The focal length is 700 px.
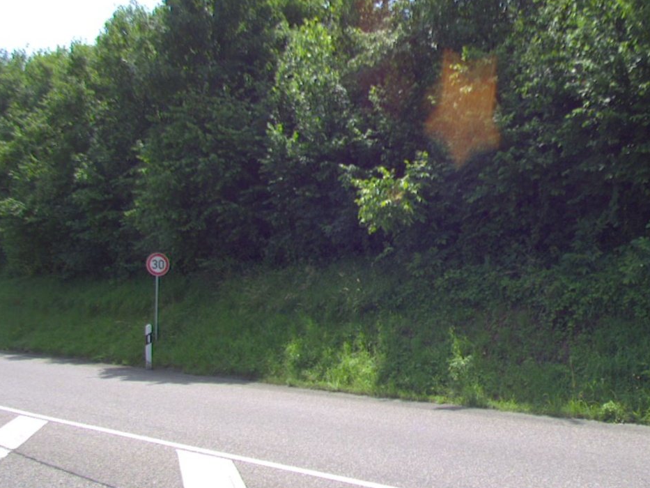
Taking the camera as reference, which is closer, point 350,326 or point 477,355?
point 477,355

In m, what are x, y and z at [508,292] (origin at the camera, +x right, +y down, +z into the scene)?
(3.44, 0.87, 12.65)

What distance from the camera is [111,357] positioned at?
20.1m

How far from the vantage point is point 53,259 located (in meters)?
28.1

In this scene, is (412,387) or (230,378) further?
(230,378)

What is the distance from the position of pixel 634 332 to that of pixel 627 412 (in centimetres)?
188

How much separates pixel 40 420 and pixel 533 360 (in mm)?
7608

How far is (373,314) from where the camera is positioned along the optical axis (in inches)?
578

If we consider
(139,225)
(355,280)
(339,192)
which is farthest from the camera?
(139,225)

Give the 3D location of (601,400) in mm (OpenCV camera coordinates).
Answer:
(4020, 2196, 9620)

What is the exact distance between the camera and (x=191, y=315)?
65.0 feet

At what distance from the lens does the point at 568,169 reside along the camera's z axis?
12.5 metres

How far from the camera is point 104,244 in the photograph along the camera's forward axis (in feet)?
81.4

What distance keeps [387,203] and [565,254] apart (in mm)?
3582

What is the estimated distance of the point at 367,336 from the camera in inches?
557

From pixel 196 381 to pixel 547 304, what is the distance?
7.78 m

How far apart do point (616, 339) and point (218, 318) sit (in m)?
11.1

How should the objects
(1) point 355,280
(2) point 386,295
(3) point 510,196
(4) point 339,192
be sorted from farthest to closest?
(4) point 339,192 > (1) point 355,280 > (2) point 386,295 > (3) point 510,196

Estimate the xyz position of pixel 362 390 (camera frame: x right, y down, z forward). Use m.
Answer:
(0.69, 2.58, 12.45)

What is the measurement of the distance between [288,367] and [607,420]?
7360 millimetres

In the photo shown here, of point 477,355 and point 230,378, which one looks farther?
point 230,378

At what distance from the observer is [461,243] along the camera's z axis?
1426cm

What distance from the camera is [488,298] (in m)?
13.0
